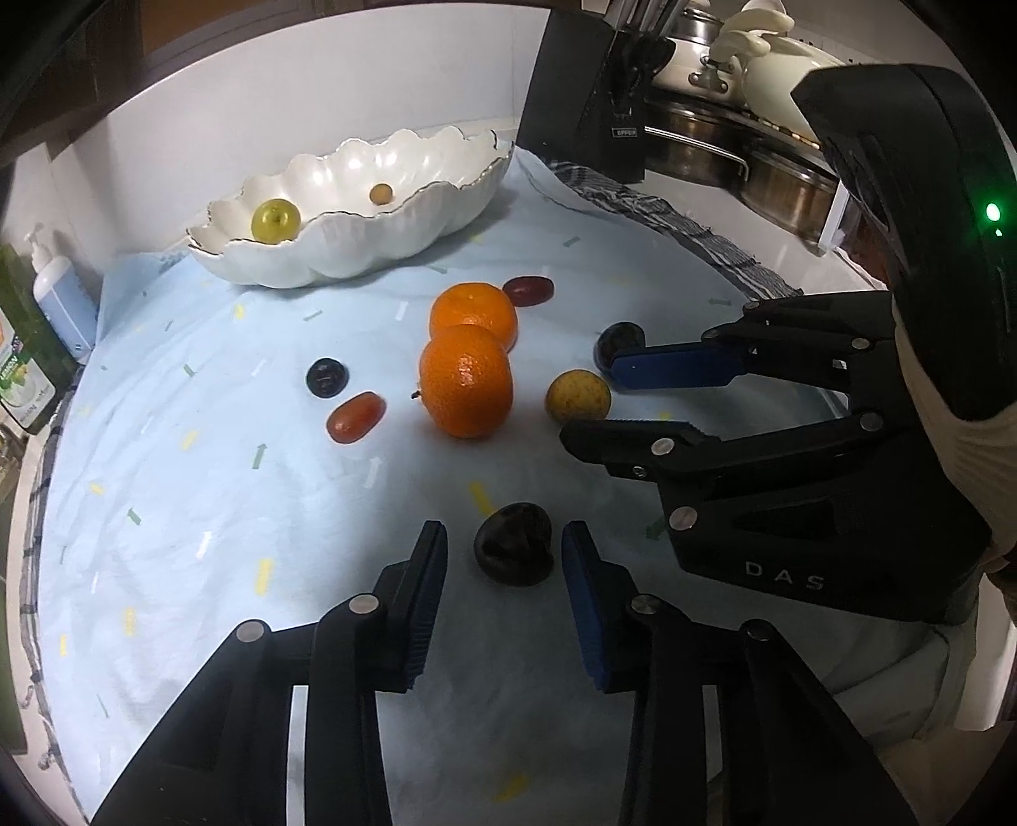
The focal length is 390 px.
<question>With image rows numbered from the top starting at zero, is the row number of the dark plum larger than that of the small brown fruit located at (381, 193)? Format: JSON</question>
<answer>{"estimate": "yes"}</answer>
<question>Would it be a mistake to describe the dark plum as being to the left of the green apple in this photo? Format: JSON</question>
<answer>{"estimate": "yes"}</answer>
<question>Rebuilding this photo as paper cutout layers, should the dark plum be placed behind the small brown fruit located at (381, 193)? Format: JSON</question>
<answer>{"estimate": "no"}</answer>
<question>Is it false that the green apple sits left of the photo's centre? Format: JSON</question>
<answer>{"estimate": "no"}</answer>
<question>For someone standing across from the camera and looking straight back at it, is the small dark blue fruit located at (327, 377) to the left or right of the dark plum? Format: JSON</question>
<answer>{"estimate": "right"}</answer>
